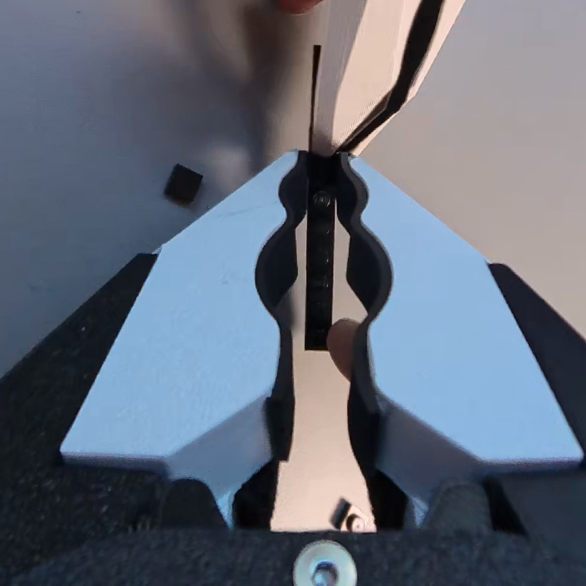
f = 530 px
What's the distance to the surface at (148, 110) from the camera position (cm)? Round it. 14 cm.
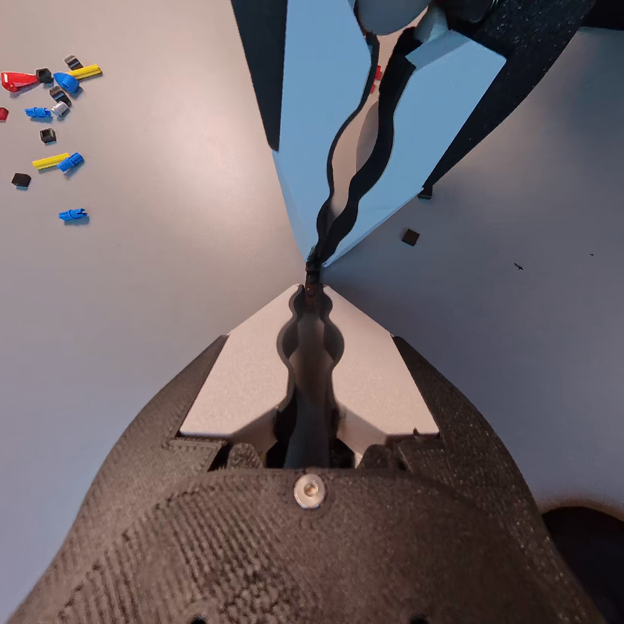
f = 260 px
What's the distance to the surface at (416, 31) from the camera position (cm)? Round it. 9 cm.
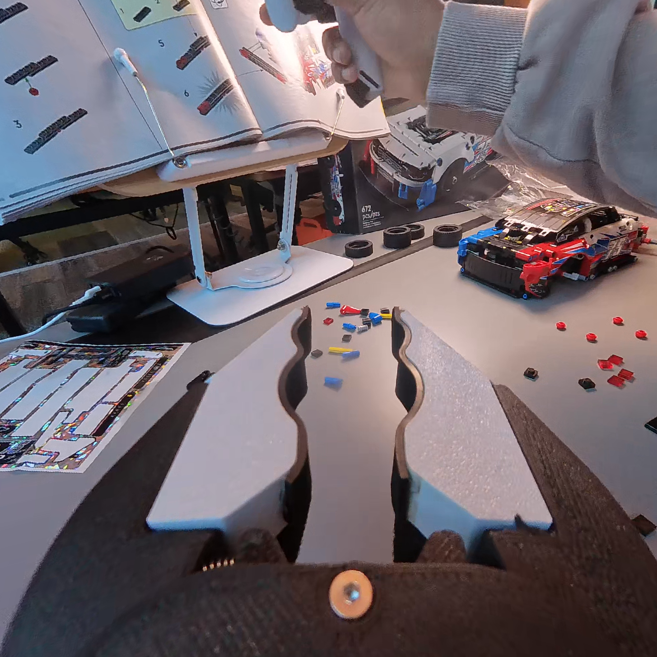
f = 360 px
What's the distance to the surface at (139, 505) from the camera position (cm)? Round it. 7 cm.
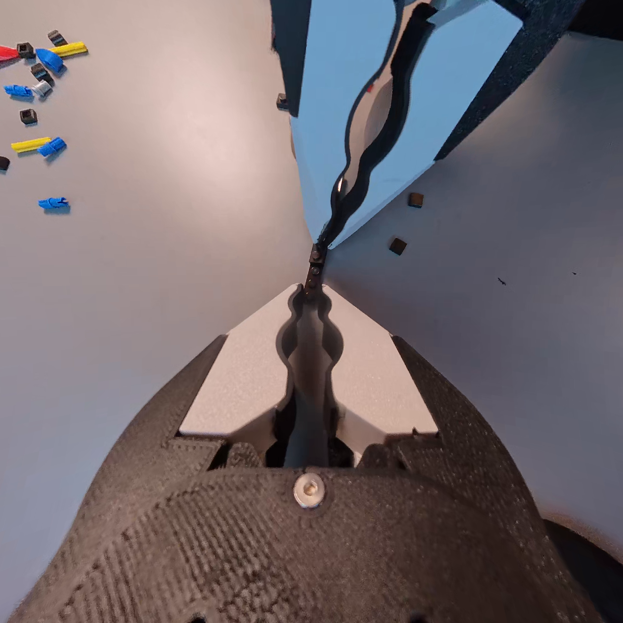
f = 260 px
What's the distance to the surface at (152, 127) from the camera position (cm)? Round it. 17 cm.
